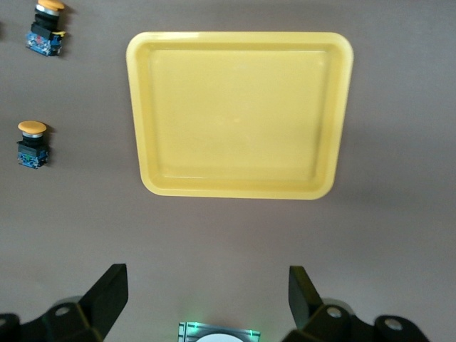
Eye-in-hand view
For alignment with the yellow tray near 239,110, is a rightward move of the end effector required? Yes
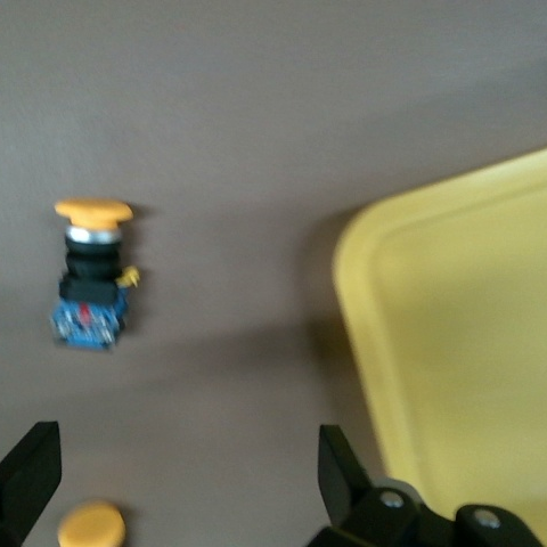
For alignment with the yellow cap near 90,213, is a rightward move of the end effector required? No
